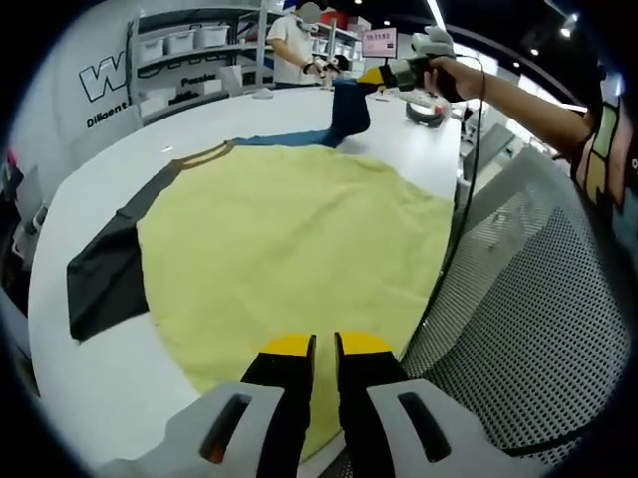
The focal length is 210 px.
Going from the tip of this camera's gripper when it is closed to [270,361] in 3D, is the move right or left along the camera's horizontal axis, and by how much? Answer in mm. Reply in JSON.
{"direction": "left", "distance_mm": 21}

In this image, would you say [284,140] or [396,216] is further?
[284,140]

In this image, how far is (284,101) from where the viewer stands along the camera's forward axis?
2.533 feet

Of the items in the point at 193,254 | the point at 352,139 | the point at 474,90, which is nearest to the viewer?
the point at 193,254

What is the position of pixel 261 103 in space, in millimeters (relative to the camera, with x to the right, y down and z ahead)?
(-264, -576, 738)

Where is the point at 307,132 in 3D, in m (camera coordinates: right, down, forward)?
(-0.036, -0.236, 0.430)

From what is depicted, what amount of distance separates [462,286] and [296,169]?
0.26 m

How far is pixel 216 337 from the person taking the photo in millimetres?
127

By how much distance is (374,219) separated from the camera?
235 millimetres

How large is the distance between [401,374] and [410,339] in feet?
0.28

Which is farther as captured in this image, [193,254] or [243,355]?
[193,254]

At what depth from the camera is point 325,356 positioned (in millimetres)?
130

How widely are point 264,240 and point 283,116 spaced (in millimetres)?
516

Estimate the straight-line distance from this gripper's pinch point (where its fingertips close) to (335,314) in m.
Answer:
0.03

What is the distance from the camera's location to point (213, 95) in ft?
5.30

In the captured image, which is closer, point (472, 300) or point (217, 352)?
point (217, 352)

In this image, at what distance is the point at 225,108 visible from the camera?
0.69 m

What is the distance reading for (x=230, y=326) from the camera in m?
0.14

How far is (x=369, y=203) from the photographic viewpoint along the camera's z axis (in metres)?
0.25

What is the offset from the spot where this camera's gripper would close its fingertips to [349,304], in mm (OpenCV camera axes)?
(23, 1, 36)

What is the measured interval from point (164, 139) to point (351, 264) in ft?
2.02

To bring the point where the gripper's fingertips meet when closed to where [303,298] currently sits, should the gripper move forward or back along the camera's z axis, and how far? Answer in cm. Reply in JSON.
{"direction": "forward", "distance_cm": 3.6}

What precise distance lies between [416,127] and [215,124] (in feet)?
2.20

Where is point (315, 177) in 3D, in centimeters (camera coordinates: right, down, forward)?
(-1.2, -8.4, 28.5)

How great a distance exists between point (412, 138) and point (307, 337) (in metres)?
0.58

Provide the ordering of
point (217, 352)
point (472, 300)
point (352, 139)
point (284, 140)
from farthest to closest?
point (352, 139)
point (284, 140)
point (472, 300)
point (217, 352)

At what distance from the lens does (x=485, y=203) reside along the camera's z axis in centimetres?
22.1
